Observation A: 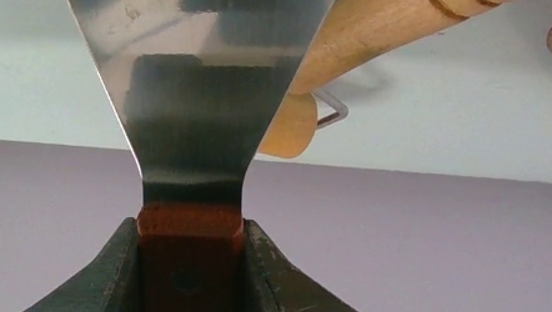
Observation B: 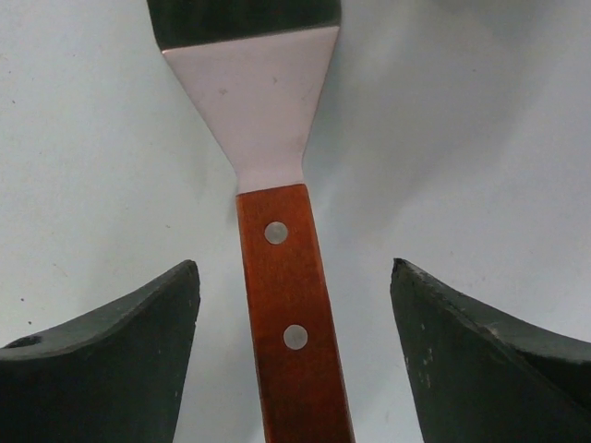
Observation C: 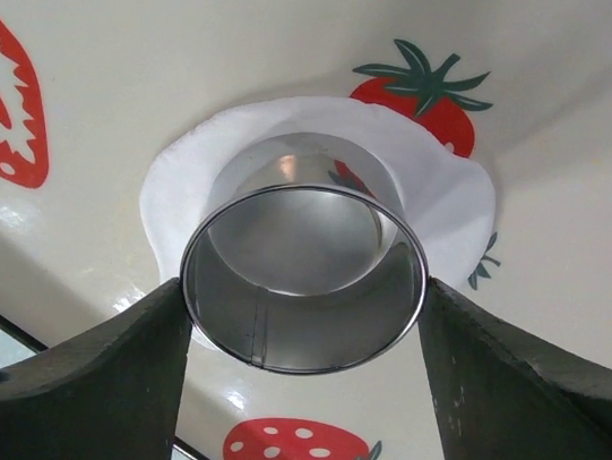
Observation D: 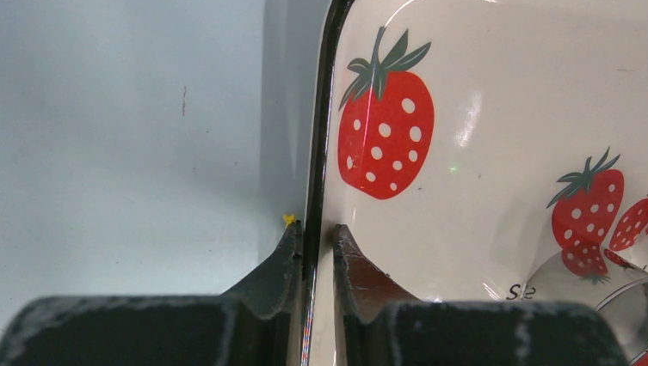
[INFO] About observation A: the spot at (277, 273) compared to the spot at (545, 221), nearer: the spot at (277, 273)
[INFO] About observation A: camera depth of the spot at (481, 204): 53.9 cm
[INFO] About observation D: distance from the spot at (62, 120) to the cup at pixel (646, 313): 28.4 cm
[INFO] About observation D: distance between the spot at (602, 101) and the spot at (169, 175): 19.2 cm
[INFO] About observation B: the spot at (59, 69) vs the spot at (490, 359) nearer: the spot at (490, 359)
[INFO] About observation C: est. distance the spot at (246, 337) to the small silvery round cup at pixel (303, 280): 3.1 cm
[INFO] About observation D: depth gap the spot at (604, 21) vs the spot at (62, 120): 4.3 cm
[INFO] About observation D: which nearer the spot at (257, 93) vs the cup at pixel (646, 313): the spot at (257, 93)
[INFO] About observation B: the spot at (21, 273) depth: 16.5 cm
